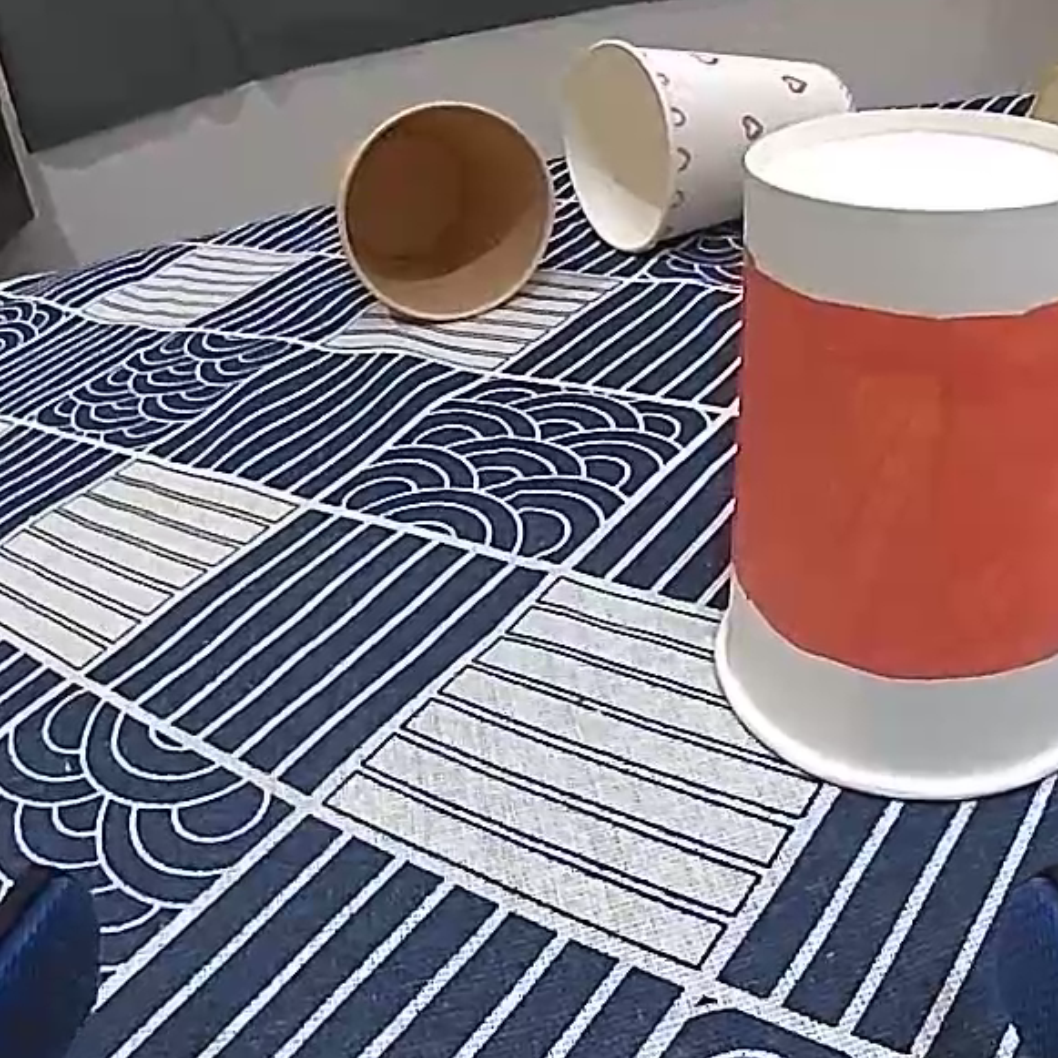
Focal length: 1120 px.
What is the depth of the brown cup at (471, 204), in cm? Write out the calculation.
Real size ~ 7.0 cm
Edge pixels: (342, 234), (550, 186)
Size in pixels = sqrt((550 - 342)**2 + (234 - 186)**2) = 213 px
Distance = focal length * real size / size in pixels = 1120 * 7.0 / 213 = 36.8 cm
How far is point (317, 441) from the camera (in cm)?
30.1
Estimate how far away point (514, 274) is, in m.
0.36
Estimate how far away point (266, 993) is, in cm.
15.5
